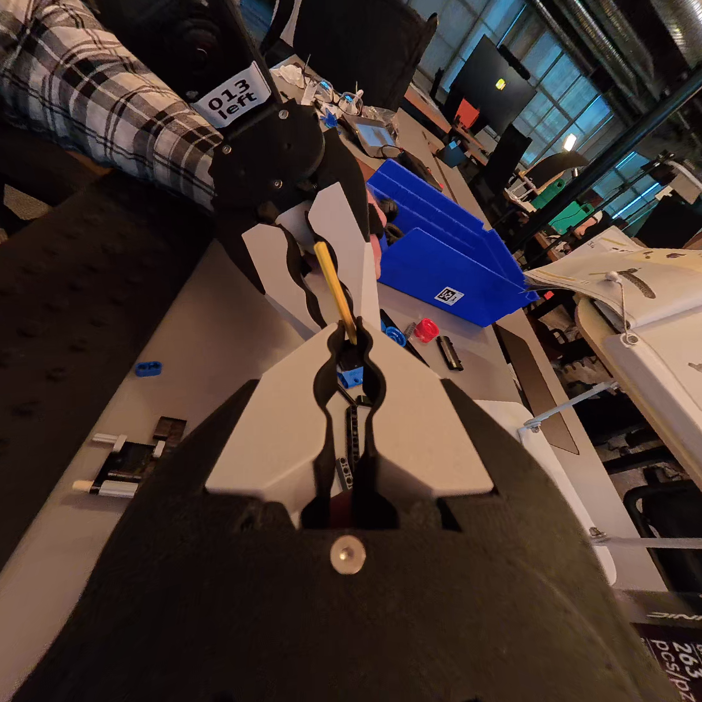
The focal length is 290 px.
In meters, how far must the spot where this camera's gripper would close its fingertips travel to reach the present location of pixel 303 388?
0.069

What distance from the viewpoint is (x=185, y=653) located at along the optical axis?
3.9 cm

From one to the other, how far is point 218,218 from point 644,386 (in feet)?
1.223

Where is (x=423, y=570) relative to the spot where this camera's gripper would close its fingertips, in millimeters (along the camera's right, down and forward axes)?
(11, 50, -105)

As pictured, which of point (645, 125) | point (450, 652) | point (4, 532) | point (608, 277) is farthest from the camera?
point (645, 125)

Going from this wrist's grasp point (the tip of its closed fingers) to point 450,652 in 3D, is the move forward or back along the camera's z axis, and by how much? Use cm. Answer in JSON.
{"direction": "back", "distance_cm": 11.3}

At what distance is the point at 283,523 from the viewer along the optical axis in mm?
57

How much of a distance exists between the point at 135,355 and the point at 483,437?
0.227 m

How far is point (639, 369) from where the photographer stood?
265 millimetres

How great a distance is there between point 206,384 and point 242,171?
15.1cm

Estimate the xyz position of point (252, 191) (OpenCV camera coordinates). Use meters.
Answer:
(-0.058, -0.095, 0.174)

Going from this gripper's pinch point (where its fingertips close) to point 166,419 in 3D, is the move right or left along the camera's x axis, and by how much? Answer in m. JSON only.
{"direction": "left", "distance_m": 0.123}

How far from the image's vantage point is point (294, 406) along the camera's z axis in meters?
0.084

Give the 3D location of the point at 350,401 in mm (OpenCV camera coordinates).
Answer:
(-1, 50, 289)

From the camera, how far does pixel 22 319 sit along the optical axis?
172mm

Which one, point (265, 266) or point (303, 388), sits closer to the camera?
point (303, 388)

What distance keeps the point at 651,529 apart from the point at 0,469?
5.343 feet

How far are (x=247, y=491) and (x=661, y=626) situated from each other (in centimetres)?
25.4

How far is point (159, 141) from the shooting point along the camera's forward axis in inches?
9.82

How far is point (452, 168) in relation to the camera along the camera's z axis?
1.269 meters

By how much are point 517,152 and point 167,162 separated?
263.3 centimetres

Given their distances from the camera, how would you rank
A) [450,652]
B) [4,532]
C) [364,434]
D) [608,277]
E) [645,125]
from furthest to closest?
1. [645,125]
2. [608,277]
3. [364,434]
4. [4,532]
5. [450,652]

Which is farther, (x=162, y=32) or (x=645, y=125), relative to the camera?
(x=645, y=125)

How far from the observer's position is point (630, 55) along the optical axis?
435.9 cm

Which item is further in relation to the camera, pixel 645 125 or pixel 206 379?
pixel 645 125

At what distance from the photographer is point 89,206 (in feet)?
0.781

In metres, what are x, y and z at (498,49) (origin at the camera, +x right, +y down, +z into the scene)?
(2.419, -4.938, 4.818)
